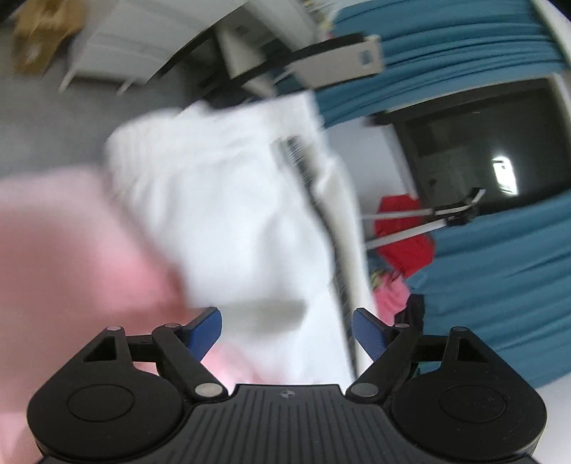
Please report the distance between the lens and the white dresser located at column 143, row 43. Answer in meters.

0.67 metres

How far is the chair located at column 321, row 61 from where the picture was taken? Answer in meters.

0.99 metres

I want the depth gap: how far behind point column 367, row 72 is point column 377, row 95? Answer in meters.

0.37 metres

At what distance from the camera does point column 507, row 351 appear? Answer in meters.

1.49 metres

Can you tell if point column 307, row 67 is more than 0.6 metres away from the camera? True or false?

true

Can you tell how far point column 341, row 146 is from the camera? Answer in meters.

1.79 metres

